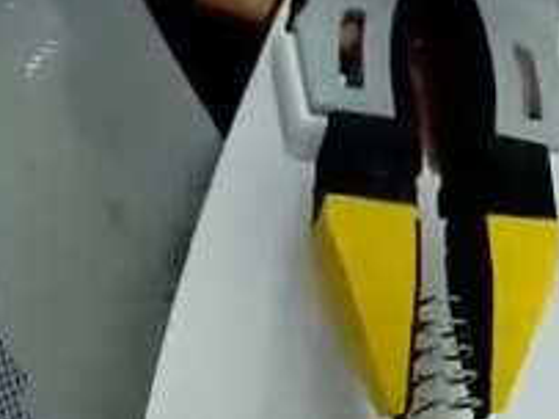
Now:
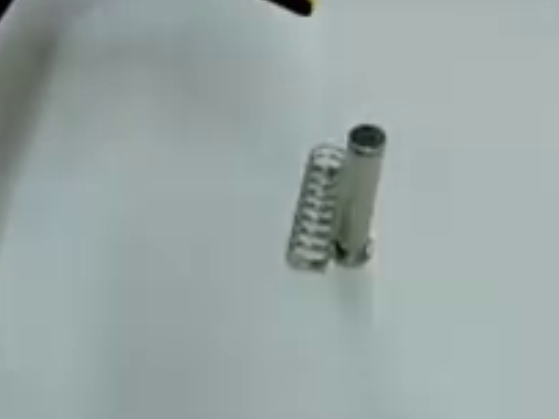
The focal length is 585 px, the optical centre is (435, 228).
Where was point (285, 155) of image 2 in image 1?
hidden
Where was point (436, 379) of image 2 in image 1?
out of view
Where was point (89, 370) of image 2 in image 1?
hidden
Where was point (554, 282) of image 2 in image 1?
out of view
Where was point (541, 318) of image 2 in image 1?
out of view
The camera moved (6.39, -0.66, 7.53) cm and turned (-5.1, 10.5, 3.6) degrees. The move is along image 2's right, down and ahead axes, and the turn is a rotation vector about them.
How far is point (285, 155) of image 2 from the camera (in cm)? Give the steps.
In image 1: hidden, so can't triangulate
Depth by eye ≈ 24.0 cm
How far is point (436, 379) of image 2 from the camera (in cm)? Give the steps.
In image 1: out of view, so can't triangulate
Depth by eye ≈ 19.1 cm
